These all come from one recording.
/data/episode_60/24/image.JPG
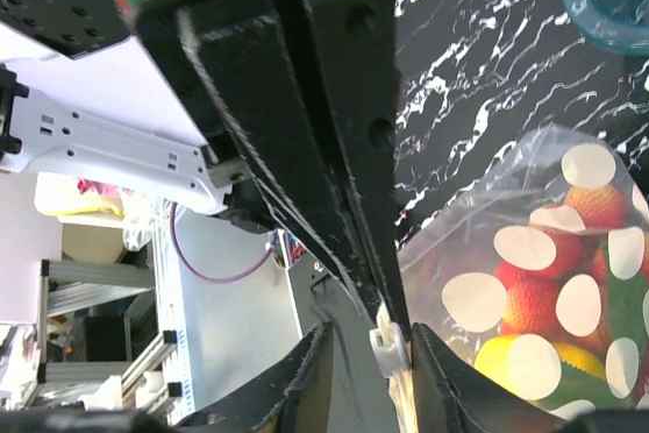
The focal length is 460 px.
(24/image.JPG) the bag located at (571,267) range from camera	8 in
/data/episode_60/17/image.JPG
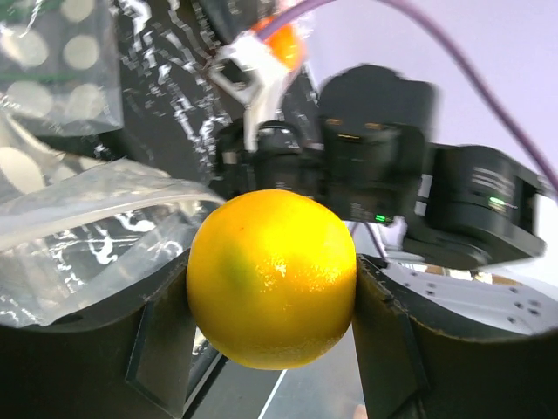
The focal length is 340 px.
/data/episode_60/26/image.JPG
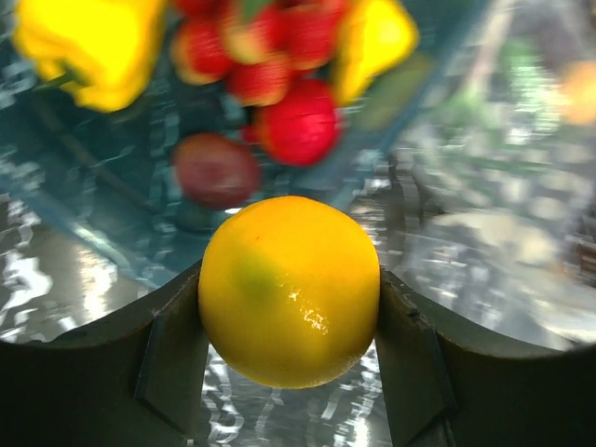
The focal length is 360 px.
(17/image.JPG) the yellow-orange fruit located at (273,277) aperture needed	2 in
